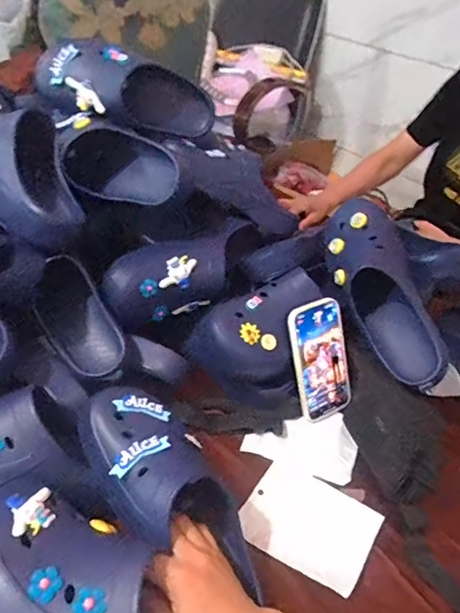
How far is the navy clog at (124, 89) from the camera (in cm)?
71.1
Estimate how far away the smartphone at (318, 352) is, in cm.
67.9
